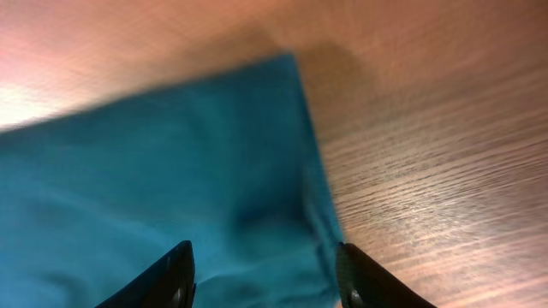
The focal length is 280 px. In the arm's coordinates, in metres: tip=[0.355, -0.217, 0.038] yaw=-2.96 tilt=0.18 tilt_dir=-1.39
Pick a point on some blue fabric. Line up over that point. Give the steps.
Blue fabric: pixel (181, 163)
Where the gripper would land: (271, 196)
Gap right in the picture: about -0.046 m
Gap up in the picture: about 0.018 m
Picture right, in the arm's axes = (cos(yaw), sin(yaw)) = (cos(-2.96), sin(-2.96)) = (-0.984, -0.181)
Picture up, in the arm's axes = (-sin(yaw), cos(yaw)) = (0.181, -0.984)
Move = gap right * picture right + gap up * picture up = -0.046 * (-0.984, -0.181) + 0.018 * (0.181, -0.984) = (0.049, -0.009) m
Target = tip + move = (0.355, -0.217) + (0.049, -0.009) = (0.404, -0.226) m
Length of the move = sqrt(0.049^2 + (-0.009)^2) = 0.050 m
Lined up before moving (within 0.02 m)? 0.050 >= 0.02, so no
